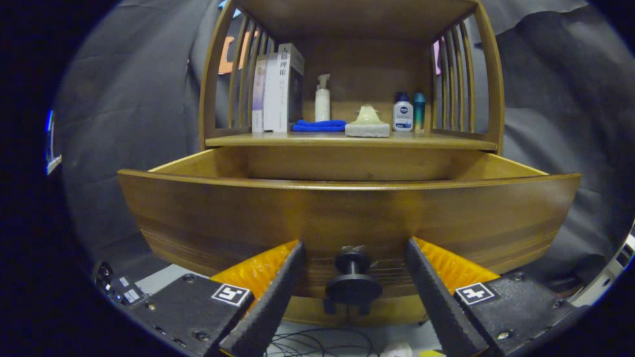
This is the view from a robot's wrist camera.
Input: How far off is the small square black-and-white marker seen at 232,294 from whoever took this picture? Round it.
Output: It's 7 centimetres away.
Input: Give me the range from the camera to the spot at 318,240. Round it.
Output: 15 centimetres, roughly.
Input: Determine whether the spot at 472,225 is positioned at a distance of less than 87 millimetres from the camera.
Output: no
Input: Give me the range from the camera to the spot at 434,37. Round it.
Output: Approximately 41 centimetres.
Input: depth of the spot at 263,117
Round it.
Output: Somewhere near 50 centimetres.
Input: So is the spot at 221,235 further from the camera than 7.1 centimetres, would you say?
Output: yes
